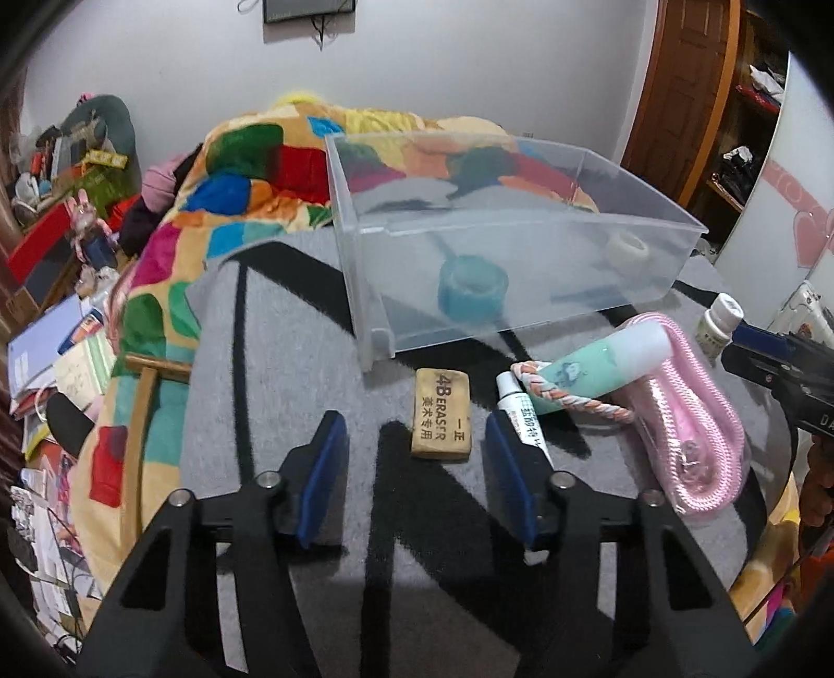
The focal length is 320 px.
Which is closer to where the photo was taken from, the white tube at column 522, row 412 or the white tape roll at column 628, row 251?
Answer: the white tube
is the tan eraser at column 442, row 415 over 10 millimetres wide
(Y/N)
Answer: Y
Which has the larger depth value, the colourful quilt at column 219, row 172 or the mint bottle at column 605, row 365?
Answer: the colourful quilt
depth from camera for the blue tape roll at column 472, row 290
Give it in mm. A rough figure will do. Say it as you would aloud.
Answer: one hundred thirty-nine millimetres
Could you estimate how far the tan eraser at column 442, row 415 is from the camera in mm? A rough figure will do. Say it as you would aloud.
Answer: one hundred twenty-eight millimetres
